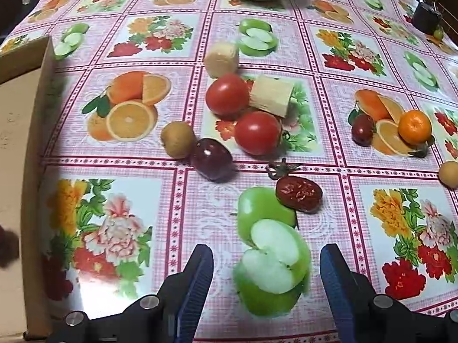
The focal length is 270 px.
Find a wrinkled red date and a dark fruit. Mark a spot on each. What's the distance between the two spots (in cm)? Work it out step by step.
Wrinkled red date: pixel (299, 193), depth ≈ 17.1 cm
Dark fruit: pixel (210, 158), depth ≈ 16.9 cm
Gap across the image ≈ 6.2 cm
Depth gap = 17.1 - 16.9 = 0.2 cm
Straight-line distance = √(gap across the image² + depth gap²) = √(6.2² + 0.2²) = 6.2 cm
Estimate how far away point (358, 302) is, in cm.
7.8
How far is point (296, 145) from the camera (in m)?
0.212
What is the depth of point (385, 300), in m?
0.075
